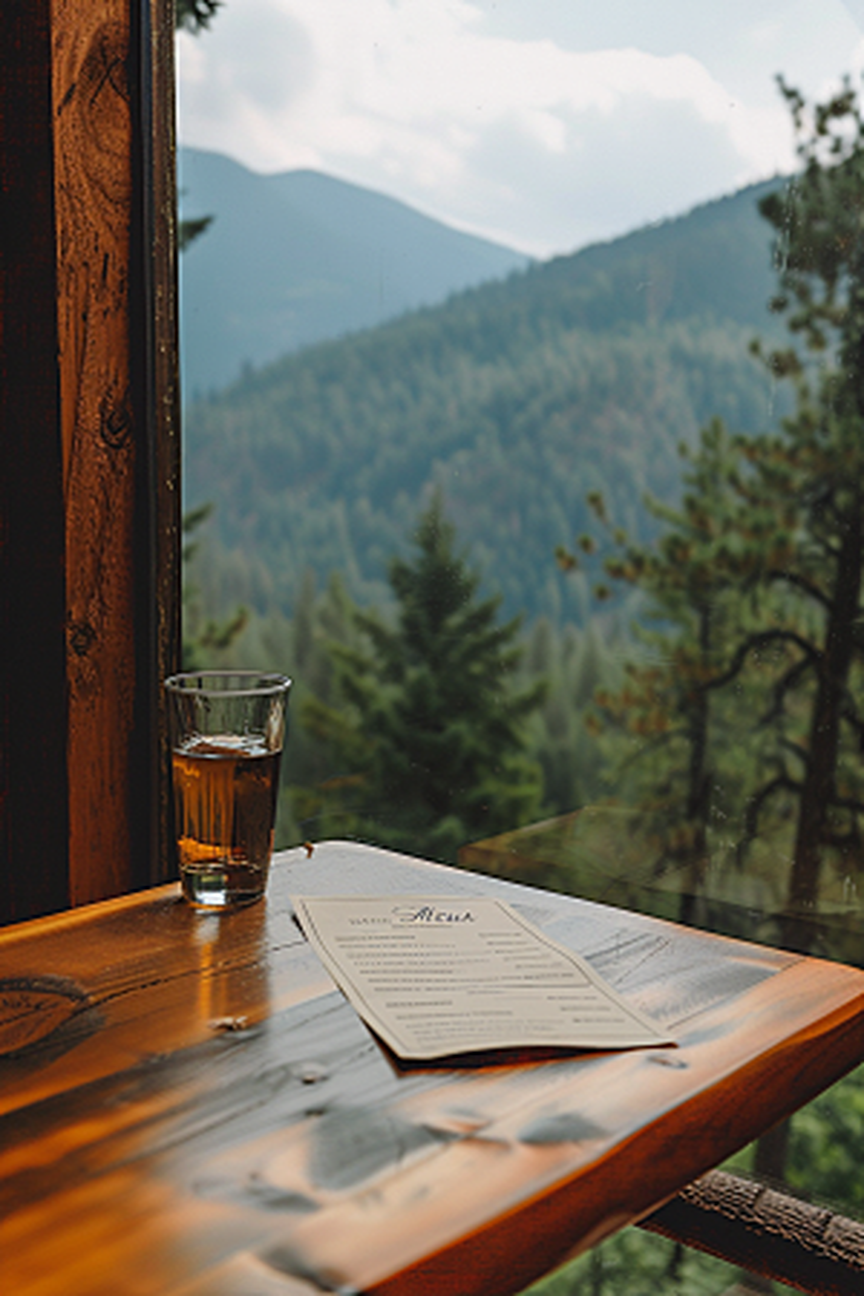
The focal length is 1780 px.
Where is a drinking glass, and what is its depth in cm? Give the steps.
Pixel: (226, 781)
Edge pixels: (223, 908), (228, 672)
Span in pixels = sqrt((228 - 223)**2 + (908 - 672)**2) = 236 px
Real span ~ 12.4 cm
Distance from the camera = focal length * real span / span in pixels = 1780 * 12.4 / 236 = 93.5 cm
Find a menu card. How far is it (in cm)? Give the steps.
Pixel: (465, 977)
Edge pixels: (303, 928), (672, 1038)
Span in pixels = sqrt((672 - 303)**2 + (1038 - 928)**2) = 385 px
Real span ~ 18.3 cm
Distance from the camera = focal length * real span / span in pixels = 1780 * 18.3 / 385 = 84.6 cm
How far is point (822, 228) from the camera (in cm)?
137.4
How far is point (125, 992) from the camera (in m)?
0.835
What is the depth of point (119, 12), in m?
1.338
